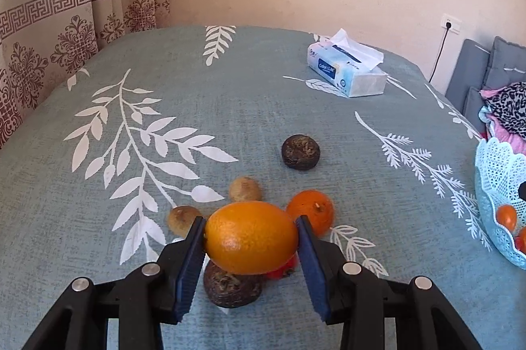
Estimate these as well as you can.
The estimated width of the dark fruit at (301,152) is 0.038 metres.
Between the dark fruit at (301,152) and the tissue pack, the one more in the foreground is the dark fruit.
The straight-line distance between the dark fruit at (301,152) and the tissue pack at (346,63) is 0.210 metres.
